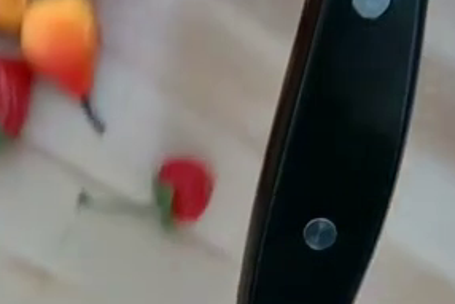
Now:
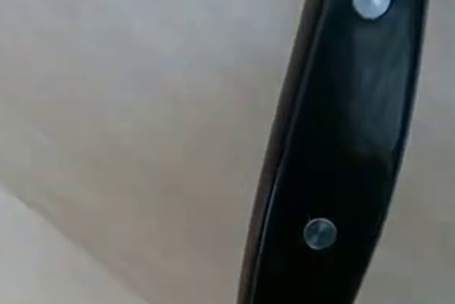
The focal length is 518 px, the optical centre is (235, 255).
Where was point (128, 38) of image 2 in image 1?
out of view
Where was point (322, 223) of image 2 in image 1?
moved
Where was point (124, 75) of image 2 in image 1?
out of view
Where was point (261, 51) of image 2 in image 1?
out of view
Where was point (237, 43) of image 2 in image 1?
out of view
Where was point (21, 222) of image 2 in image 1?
out of view
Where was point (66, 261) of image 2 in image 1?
out of view
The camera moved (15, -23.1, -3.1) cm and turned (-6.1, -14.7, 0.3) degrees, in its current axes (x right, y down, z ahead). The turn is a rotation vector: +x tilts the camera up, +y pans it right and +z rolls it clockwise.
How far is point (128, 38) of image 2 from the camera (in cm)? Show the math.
Same point in image 1: out of view, so can't triangulate
Depth by eye ≈ 12.2 cm
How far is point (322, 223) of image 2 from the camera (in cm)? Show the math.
Same point in image 1: it moved, so can't triangulate
Depth by eye ≈ 8.5 cm
